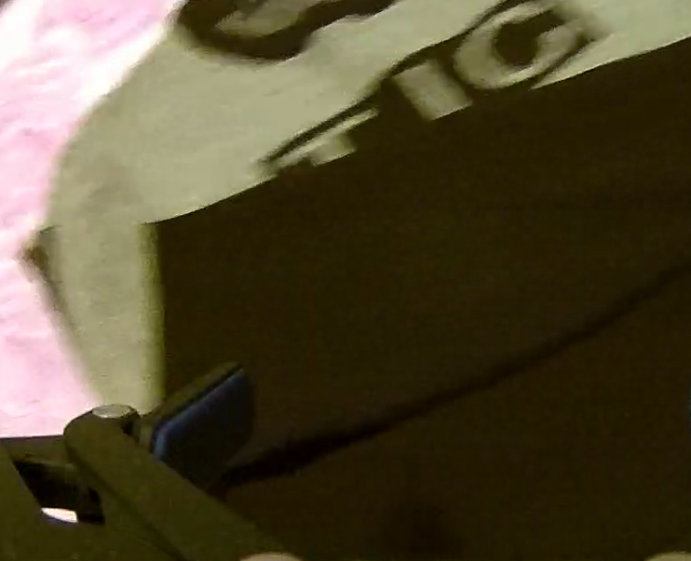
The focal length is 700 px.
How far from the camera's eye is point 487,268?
0.896 ft

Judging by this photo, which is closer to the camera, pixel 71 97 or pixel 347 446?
pixel 347 446

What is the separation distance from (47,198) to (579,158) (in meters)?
0.286

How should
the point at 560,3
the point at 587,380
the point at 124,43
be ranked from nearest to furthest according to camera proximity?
the point at 587,380
the point at 560,3
the point at 124,43

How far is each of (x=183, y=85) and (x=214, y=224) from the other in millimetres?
87

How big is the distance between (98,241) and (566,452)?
241mm

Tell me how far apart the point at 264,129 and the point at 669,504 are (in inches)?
9.51

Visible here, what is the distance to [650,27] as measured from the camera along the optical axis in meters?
0.282

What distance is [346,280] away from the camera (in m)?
0.292

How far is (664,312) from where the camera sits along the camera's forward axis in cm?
24.3

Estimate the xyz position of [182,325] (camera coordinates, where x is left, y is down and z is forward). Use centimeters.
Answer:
(7.3, 2.0, 30.9)

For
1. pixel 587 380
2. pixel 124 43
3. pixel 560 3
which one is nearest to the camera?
pixel 587 380

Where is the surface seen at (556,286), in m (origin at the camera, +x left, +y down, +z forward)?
(-0.081, 0.003, 0.261)

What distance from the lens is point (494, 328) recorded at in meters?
0.264

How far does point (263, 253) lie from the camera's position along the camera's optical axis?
0.308 meters

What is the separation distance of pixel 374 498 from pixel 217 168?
16.9 centimetres

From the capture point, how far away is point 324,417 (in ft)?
0.901

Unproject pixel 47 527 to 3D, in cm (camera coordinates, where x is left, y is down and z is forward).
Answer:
(3.5, 2.8, 7.2)

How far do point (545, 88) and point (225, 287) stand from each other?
0.166 m

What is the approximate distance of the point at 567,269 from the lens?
262mm

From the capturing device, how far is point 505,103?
294 mm

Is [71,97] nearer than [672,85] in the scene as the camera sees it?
No

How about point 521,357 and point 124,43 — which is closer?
point 521,357
